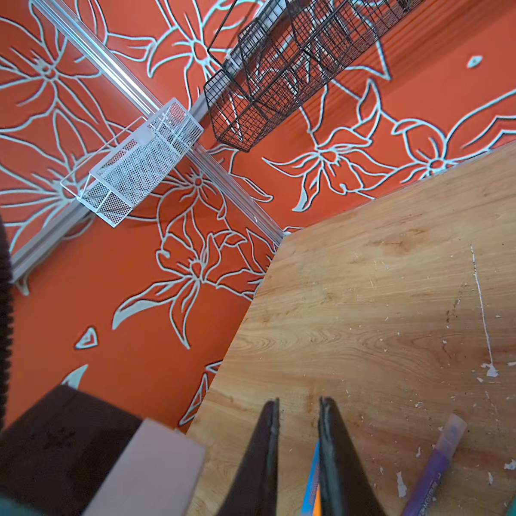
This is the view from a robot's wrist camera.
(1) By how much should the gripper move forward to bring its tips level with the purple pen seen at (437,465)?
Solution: 0.092 metres
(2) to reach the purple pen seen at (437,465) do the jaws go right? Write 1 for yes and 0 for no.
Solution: 1
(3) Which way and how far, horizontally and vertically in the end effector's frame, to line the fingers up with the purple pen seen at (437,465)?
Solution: right by 0.129 metres, down by 0.199 metres
